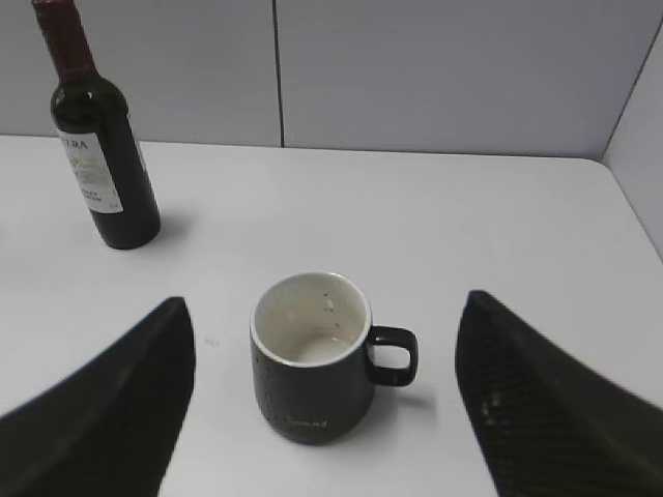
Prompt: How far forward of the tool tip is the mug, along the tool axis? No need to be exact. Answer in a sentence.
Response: The remaining forward travel before the fingers are even with the mug is 23cm.

